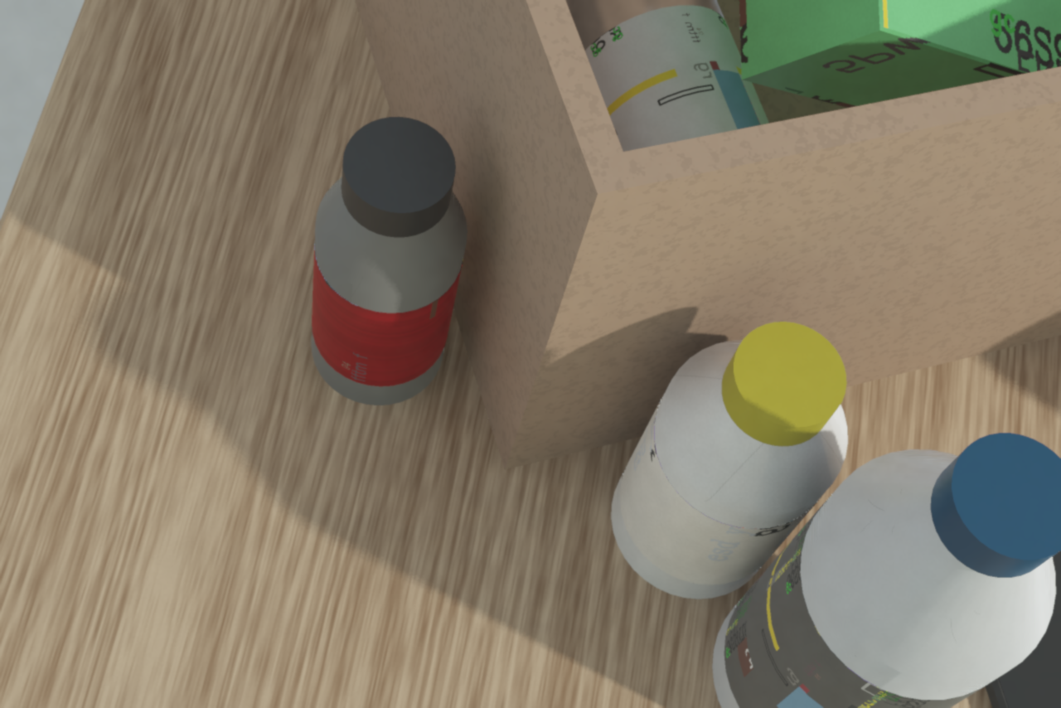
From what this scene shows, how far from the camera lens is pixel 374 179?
424 mm

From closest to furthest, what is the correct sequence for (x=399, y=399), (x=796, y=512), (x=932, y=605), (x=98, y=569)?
(x=932, y=605)
(x=796, y=512)
(x=98, y=569)
(x=399, y=399)

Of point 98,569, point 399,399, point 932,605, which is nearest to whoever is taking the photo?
point 932,605

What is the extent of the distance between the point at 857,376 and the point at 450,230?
165 millimetres

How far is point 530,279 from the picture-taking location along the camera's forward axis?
0.433 metres

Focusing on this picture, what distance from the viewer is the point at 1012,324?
1.760ft

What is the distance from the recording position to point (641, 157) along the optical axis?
367 mm

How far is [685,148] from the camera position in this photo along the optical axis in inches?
14.55

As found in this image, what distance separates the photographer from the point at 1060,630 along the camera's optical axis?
507 millimetres

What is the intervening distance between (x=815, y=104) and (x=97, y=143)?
0.838 ft

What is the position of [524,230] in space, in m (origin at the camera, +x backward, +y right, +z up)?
(-0.428, -0.002, 0.033)

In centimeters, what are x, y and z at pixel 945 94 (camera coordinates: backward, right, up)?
(-38.7, 10.0, 6.2)

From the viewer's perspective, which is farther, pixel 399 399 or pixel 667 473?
pixel 399 399

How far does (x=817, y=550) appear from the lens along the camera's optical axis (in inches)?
15.65

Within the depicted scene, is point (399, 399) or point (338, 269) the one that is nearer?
point (338, 269)

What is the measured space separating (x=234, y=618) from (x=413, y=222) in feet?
0.454

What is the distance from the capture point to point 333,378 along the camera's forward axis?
1.672 feet

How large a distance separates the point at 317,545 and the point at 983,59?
242 mm

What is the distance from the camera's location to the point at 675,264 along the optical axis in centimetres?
40.9

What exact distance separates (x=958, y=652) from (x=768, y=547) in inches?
3.68

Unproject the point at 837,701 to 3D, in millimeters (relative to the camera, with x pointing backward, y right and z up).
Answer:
(-420, 80, -91)

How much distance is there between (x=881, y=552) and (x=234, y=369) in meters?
0.227

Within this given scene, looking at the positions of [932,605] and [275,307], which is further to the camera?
[275,307]
